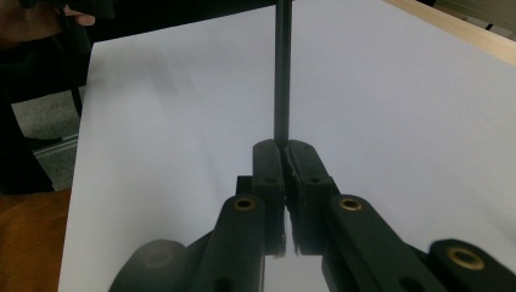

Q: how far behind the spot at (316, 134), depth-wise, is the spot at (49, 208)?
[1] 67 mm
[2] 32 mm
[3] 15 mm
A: [1] 67 mm
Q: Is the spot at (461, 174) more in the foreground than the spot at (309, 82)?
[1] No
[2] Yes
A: [2] Yes
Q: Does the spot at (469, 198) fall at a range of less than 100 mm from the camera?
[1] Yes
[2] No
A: [2] No
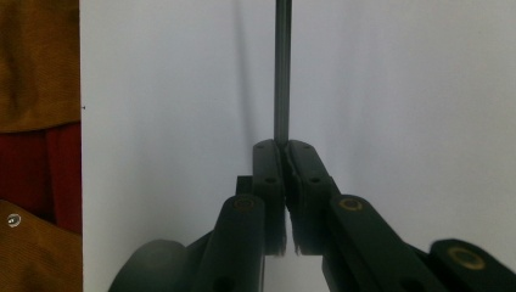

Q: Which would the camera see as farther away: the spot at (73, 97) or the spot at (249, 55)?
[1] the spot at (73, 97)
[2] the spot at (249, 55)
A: [1] the spot at (73, 97)
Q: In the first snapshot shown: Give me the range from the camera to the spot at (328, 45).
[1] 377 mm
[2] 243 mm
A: [1] 377 mm
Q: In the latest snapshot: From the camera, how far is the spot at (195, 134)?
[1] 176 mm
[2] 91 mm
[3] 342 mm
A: [1] 176 mm
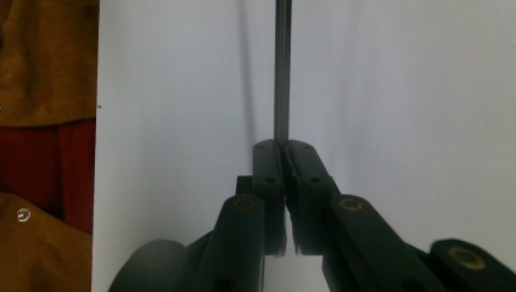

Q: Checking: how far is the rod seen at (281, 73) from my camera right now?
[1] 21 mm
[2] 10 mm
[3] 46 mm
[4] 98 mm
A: [4] 98 mm
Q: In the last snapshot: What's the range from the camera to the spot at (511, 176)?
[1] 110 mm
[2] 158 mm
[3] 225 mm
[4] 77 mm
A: [2] 158 mm
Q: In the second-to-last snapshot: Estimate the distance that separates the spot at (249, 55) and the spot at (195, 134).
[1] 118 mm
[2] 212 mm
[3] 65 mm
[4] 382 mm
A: [3] 65 mm
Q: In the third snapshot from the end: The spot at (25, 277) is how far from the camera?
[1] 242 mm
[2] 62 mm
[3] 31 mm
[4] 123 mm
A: [1] 242 mm
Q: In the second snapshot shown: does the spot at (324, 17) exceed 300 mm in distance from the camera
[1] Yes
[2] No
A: [2] No
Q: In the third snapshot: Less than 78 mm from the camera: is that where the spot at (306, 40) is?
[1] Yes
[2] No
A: [2] No
